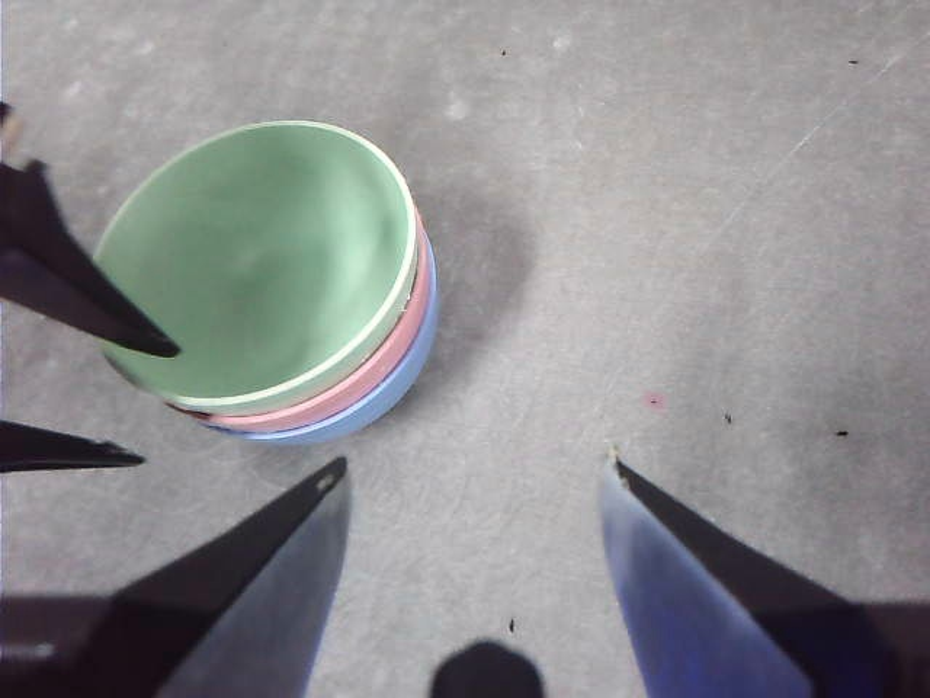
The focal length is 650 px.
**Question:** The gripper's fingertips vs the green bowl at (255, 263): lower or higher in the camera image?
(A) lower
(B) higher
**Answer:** (A) lower

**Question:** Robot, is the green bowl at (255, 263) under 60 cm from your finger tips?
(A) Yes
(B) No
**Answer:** (A) Yes

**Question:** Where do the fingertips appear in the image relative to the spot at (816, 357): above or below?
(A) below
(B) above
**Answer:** (A) below

